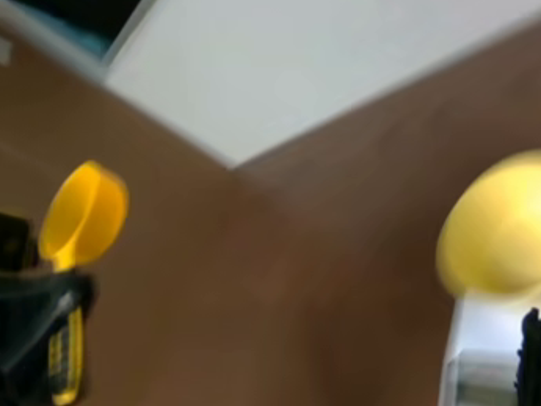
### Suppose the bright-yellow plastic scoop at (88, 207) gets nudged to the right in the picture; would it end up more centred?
yes

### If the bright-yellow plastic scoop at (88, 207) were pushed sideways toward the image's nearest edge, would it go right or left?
left

